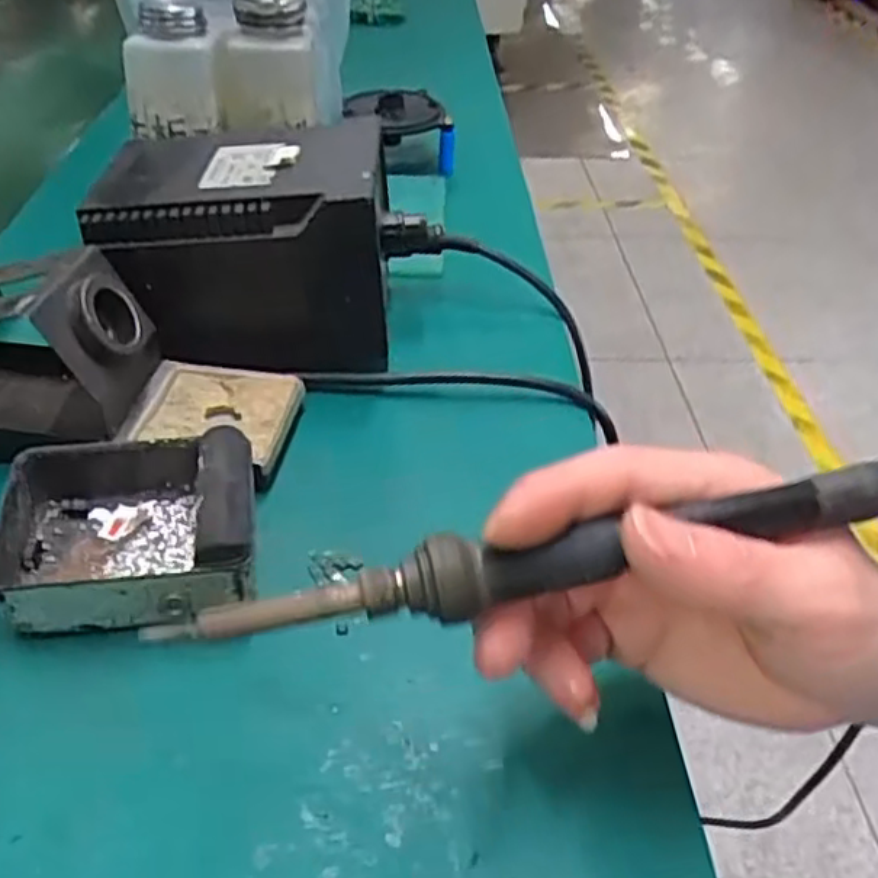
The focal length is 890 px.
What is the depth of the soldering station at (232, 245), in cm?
45.5
